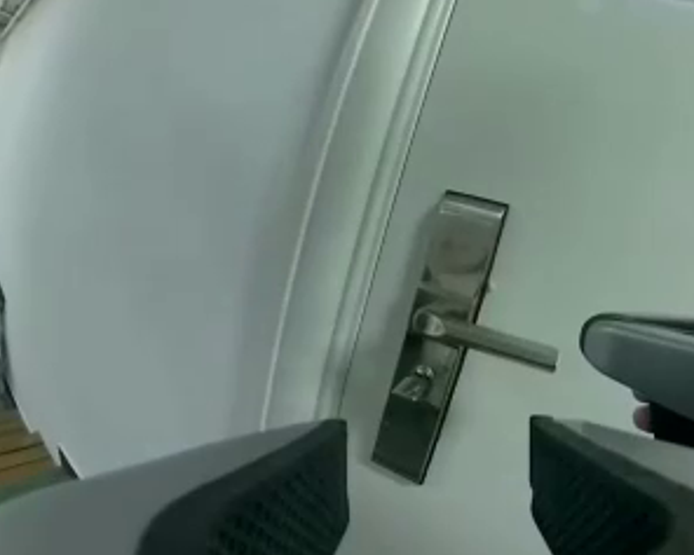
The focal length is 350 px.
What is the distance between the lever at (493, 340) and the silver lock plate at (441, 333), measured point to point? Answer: 5.9 centimetres
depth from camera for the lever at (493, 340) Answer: 29.1 centimetres
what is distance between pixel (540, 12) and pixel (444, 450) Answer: 50.4 centimetres
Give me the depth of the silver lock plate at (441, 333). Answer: 33.9 centimetres
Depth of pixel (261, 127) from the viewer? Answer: 50.2 centimetres
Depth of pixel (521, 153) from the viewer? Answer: 31.0 centimetres
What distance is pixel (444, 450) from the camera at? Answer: 36.1 centimetres
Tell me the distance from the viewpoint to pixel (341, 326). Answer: 42.1 centimetres
